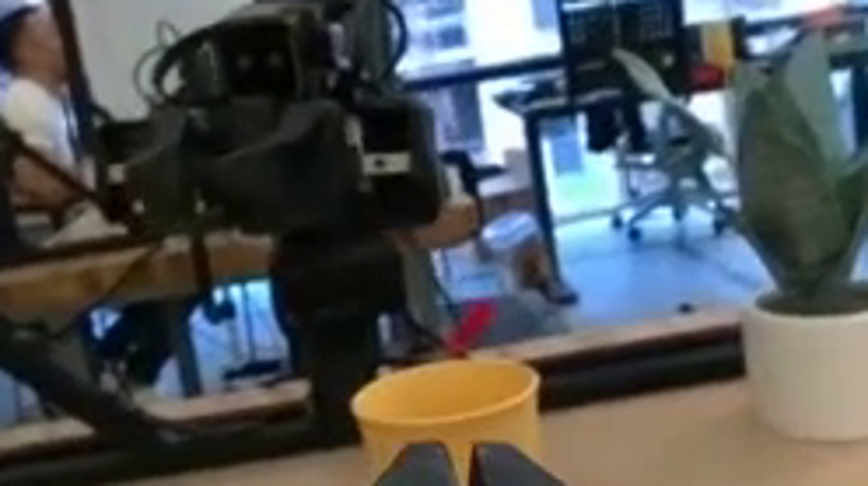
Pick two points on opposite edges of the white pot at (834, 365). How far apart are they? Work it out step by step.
True span: about 7.2 cm
Opposite edges: (833, 316), (833, 438)
Span in pixels = 438 - 316 = 122 px
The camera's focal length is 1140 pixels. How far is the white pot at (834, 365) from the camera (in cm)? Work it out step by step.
Depth = focal length * true span / span in pixels = 1140 * 7.2 / 122 = 67.3 cm
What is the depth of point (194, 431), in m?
0.78
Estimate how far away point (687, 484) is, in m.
0.63
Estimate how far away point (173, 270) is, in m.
1.75
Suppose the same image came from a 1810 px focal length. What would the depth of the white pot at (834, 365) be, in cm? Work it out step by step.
Depth = focal length * true span / span in pixels = 1810 * 7.2 / 122 = 106.8 cm
